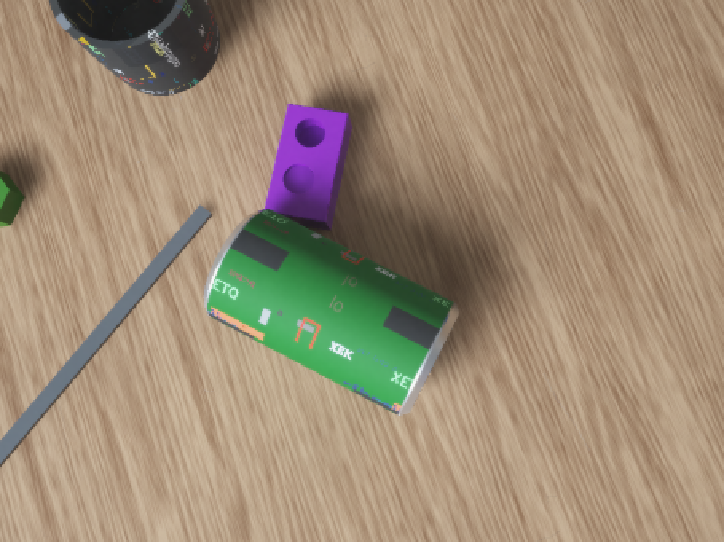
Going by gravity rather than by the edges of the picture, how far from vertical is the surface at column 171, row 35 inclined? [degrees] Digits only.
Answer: 1
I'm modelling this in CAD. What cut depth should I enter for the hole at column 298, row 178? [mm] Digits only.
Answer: 4
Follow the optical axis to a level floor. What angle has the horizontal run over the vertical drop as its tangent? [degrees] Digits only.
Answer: 10
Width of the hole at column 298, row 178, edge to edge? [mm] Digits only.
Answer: 18
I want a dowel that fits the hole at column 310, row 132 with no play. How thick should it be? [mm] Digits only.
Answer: 18
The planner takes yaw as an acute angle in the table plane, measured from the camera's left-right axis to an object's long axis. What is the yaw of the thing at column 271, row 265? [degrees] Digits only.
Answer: 28
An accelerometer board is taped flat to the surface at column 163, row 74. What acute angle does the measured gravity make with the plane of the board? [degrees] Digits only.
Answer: 3
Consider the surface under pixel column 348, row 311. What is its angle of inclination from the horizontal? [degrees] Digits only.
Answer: 3
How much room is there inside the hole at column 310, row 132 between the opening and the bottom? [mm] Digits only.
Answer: 12
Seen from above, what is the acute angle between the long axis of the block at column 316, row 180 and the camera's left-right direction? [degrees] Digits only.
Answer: 79
